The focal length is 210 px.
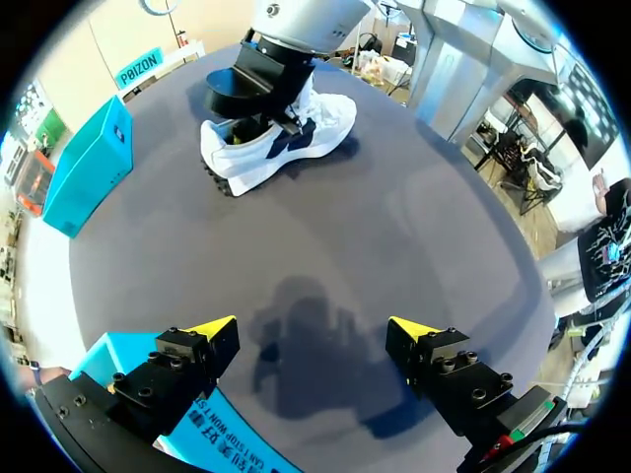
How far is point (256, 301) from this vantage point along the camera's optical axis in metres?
0.259

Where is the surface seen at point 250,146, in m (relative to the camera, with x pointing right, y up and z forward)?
(-0.085, 0.128, 0.251)

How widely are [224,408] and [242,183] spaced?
32.7 cm

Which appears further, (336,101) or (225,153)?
(336,101)

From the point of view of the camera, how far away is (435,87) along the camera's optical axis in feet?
1.575

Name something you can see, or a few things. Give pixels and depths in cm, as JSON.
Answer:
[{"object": "shoe", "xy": [277, 143], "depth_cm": 27.4}]

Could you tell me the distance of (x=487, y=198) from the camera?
329mm

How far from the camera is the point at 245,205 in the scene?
306 mm

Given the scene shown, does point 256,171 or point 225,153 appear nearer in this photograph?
point 225,153

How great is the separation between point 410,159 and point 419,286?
0.238 metres

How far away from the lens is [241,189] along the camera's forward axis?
0.303 m

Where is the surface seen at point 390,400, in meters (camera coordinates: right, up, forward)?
(0.107, -0.222, 0.213)

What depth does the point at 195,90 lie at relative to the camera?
449 mm

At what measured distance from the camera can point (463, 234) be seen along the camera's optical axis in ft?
0.980

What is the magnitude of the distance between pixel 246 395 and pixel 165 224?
301 millimetres

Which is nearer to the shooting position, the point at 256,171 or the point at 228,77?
the point at 228,77

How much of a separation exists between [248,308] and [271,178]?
20.3cm

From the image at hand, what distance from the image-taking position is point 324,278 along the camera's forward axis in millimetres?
272
